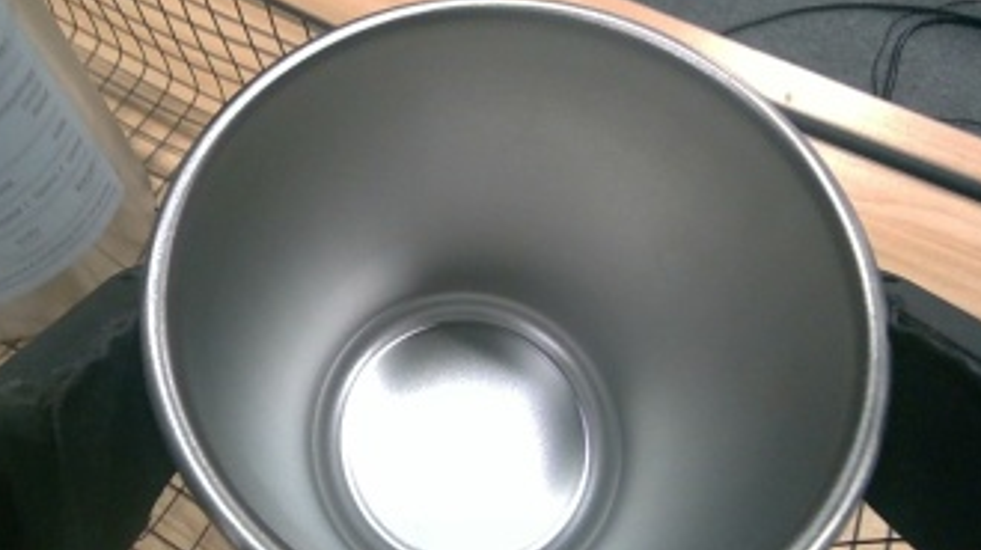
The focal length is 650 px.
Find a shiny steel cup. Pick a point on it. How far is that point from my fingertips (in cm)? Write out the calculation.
Where the fingertips would meet: pixel (489, 280), depth ~ 11.2 cm
Shiny steel cup: pixel (515, 343), depth ~ 12.6 cm
Forward = object depth - fingertip depth = 12.6 - 11.2 = 1.4 cm
Right of the fingertips ~ 0.6 cm
Down from the fingertips ~ 1.3 cm
Total distance = sqrt(forward**2 + right**2 + down**2) = sqrt(1.4**2 + 0.6**2 + 1.3**2) = 2.0 cm
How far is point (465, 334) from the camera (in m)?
0.127
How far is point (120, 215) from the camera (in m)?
0.207
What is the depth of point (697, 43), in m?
0.291
